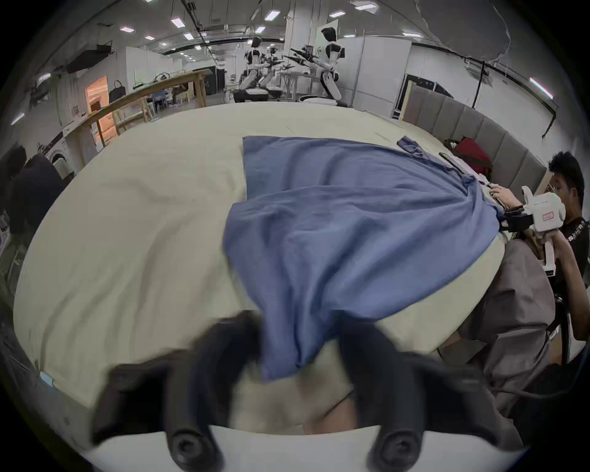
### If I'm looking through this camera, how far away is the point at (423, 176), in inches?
11.2 inches

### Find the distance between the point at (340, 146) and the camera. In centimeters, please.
31.7 centimeters

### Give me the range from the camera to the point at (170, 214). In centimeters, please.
17.1 centimeters

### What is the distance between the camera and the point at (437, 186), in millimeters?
278 millimeters

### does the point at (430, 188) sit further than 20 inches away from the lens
no

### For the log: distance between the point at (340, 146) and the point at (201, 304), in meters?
0.351 meters

